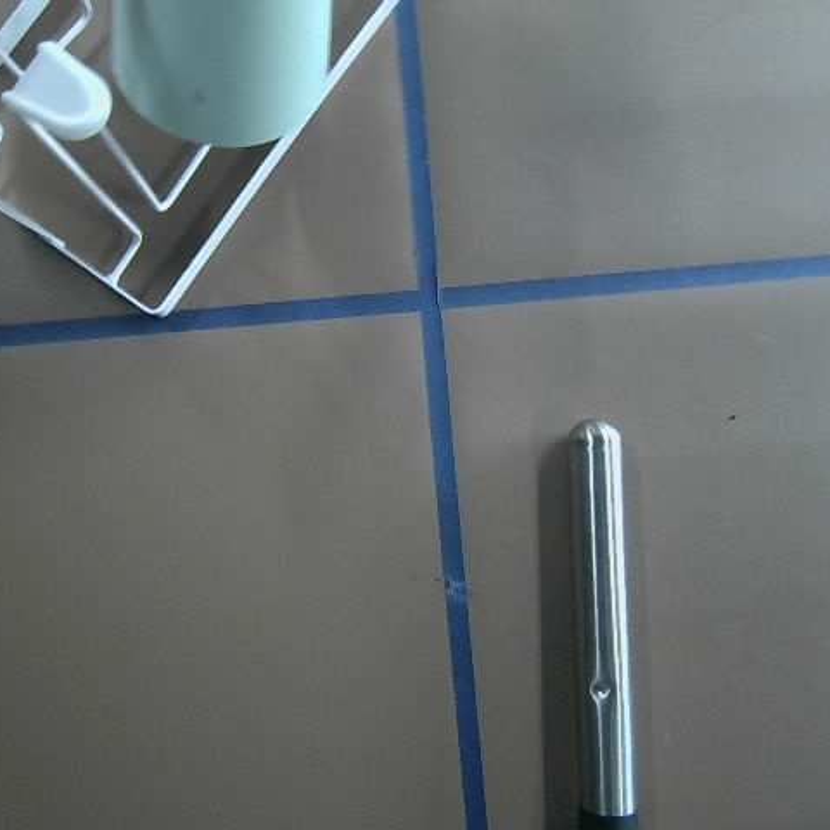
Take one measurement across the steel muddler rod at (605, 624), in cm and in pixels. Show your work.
Physical size: about 2.2 cm
Edges: (576, 625), (628, 624)
Apparent size = sqrt((628 - 576)^2 + (625 - 624)^2) = 52 px
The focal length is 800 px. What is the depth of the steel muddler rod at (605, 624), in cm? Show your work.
Distance from the camera = focal length * physical size / apparent size = 800 * 2.2 / 52 = 33.8 cm
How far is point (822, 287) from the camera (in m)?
0.38
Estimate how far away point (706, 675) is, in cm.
37.3
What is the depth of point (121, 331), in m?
0.36
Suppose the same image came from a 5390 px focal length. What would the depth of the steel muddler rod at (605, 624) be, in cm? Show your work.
Distance from the camera = focal length * physical size / apparent size = 5390 * 2.2 / 52 = 228.0 cm
